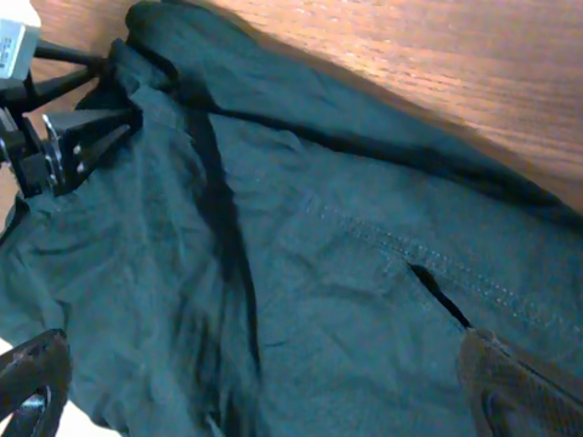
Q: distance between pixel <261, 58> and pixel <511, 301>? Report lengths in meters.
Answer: 0.223 metres
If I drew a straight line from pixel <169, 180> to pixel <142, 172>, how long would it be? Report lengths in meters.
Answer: 0.029 metres
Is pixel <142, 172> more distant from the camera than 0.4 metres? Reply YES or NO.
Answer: NO
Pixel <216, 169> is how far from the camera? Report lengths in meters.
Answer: 0.281 metres
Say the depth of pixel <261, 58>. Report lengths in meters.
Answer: 0.286 metres
